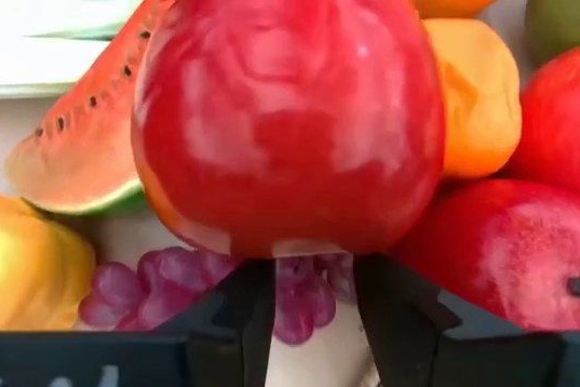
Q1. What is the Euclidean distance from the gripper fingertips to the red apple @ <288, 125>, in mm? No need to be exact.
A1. 55 millimeters.

